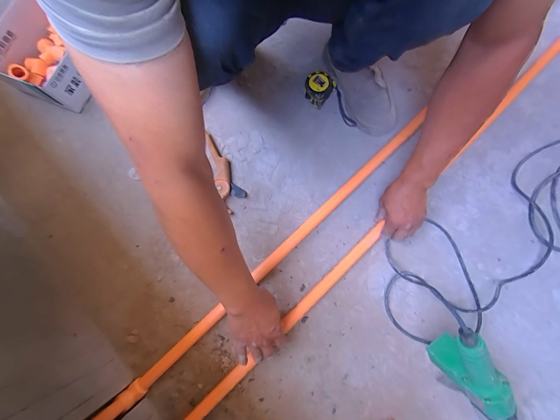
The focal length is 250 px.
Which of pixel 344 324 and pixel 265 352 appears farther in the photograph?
pixel 344 324

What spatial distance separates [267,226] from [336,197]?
174mm

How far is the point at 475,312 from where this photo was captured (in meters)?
0.529

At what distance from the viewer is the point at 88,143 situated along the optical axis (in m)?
0.647

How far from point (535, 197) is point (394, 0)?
24.67 inches

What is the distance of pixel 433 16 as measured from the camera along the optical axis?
260mm

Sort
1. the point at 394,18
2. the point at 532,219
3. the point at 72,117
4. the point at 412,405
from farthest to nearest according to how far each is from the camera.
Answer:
1. the point at 72,117
2. the point at 532,219
3. the point at 412,405
4. the point at 394,18

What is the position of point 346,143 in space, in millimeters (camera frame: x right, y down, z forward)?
(167, -167, 639)

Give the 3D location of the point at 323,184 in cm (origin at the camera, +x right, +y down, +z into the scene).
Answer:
(10.5, -6.3, 61.2)

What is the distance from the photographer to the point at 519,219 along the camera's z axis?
0.594 metres

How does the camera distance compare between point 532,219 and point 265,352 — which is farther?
point 532,219

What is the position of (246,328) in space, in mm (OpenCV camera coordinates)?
(-56, 200, 428)

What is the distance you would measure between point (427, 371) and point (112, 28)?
0.727 metres

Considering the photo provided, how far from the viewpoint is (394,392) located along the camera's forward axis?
52.1 centimetres

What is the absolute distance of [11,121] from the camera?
680 mm

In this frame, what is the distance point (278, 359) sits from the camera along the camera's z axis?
0.541 metres

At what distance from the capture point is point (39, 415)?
35.3 cm

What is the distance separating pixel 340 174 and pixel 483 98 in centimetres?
30.3

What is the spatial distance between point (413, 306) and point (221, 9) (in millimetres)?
621

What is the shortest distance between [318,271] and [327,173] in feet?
0.775

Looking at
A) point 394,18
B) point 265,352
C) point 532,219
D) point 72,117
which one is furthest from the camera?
point 72,117

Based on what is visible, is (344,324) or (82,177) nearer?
(344,324)

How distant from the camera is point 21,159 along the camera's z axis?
0.639 m
